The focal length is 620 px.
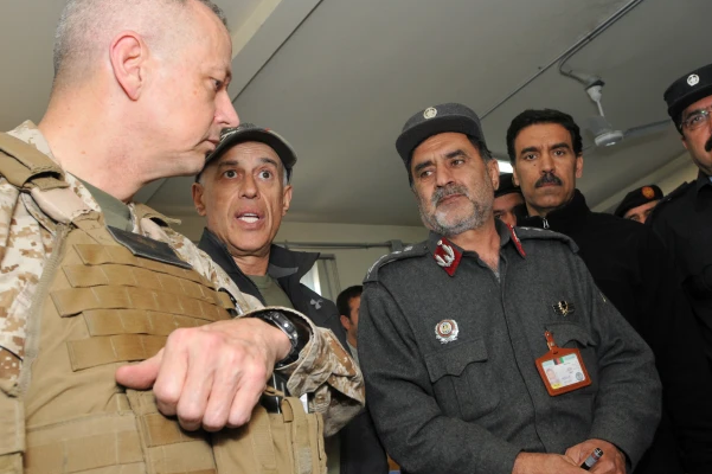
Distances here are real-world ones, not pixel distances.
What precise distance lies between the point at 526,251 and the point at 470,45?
3.32 meters

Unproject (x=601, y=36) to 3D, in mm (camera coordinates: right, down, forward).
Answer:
(2151, -1762, 5242)

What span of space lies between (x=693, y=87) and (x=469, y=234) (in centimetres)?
127

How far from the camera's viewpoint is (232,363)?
34.1 inches

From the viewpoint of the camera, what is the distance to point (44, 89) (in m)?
4.42

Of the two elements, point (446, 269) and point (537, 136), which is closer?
point (446, 269)

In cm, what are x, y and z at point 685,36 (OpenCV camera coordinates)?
(306, -187, 550)

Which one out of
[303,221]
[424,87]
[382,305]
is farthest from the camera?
[303,221]

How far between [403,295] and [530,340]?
1.35 feet

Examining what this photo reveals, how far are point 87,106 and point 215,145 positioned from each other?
0.26 m

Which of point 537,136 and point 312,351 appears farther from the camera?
point 537,136

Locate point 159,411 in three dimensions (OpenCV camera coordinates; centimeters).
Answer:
(-28, 25, 92)

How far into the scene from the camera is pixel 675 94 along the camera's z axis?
101 inches

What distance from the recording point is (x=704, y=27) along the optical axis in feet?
17.8

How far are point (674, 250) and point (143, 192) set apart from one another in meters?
4.91

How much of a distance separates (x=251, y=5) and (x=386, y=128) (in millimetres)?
2077

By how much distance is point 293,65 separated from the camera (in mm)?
4679

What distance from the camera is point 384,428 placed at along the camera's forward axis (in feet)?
5.83

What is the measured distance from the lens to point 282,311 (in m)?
1.15

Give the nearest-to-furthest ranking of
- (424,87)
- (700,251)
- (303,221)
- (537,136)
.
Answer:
(700,251) → (537,136) → (424,87) → (303,221)

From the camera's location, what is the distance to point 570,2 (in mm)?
4659

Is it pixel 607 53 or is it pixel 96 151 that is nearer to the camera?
pixel 96 151

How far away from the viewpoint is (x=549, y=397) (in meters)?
1.72
